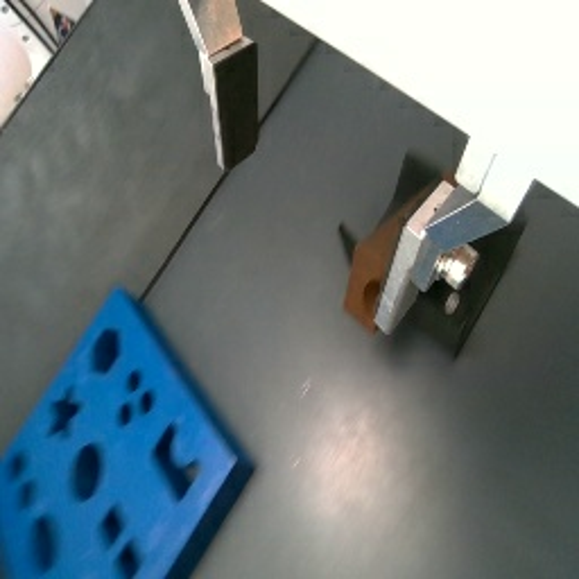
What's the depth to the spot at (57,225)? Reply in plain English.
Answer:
Depth: 0.426 m.
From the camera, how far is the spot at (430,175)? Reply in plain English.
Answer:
Around 0.347 m.
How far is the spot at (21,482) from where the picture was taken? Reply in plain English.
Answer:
About 0.390 m from the camera.
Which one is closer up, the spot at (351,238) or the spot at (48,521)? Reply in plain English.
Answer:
The spot at (351,238) is closer.
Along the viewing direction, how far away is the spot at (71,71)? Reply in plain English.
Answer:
0.410 m or so.
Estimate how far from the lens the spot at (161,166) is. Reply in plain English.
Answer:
Close to 0.452 m.
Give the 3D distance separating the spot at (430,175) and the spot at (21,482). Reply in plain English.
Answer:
approx 0.502 m
